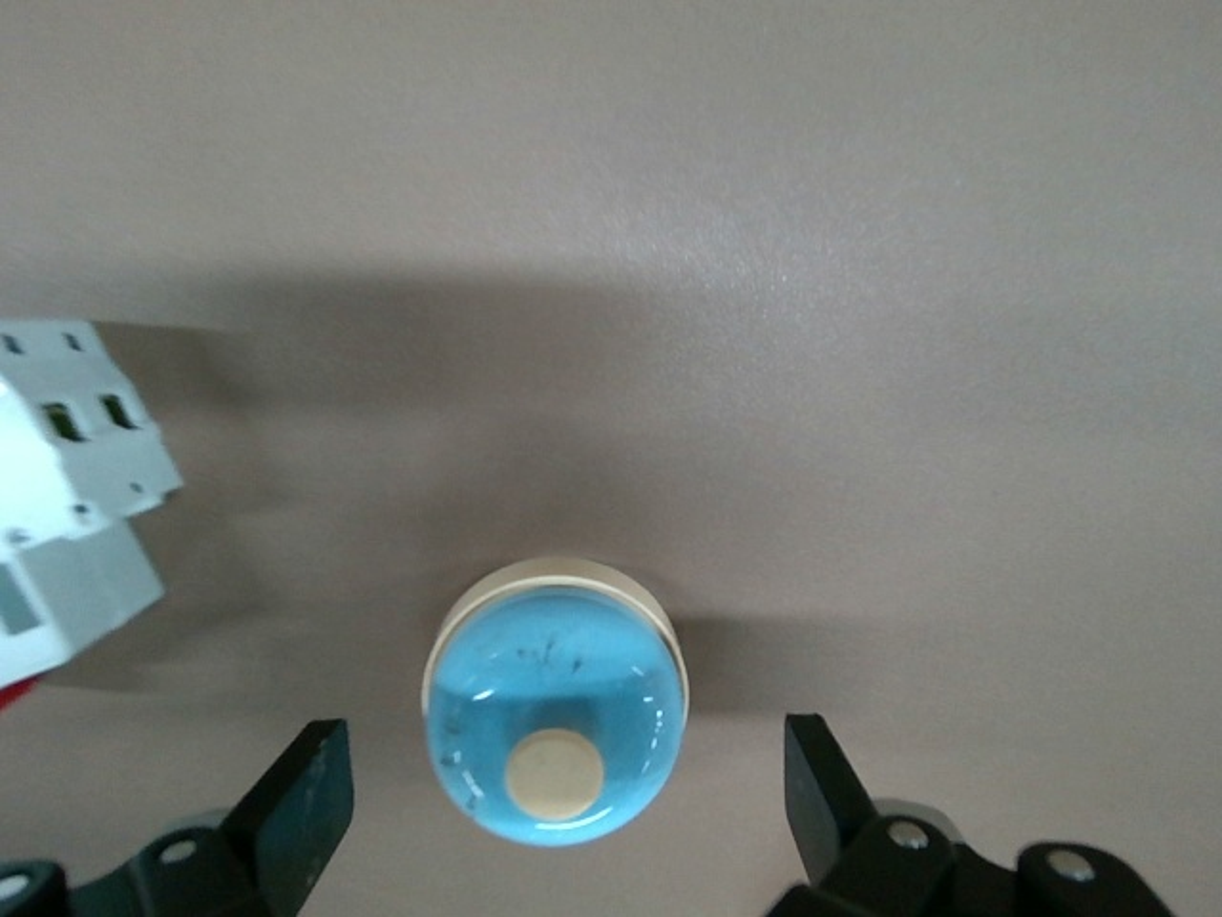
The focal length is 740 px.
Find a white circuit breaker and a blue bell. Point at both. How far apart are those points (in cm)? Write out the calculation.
White circuit breaker: pixel (67, 497), depth ≈ 14.0 cm
Blue bell: pixel (554, 711), depth ≈ 15.4 cm
Gap in the image plane ≈ 10.3 cm
Depth gap = 15.4 - 14.0 = 1.4 cm
Straight-line distance = √(gap in the image plane² + depth gap²) = √(10.3² + 1.4²) = 10.4 cm
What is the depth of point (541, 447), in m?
0.179
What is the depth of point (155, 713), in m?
0.185
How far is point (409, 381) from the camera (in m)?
0.174
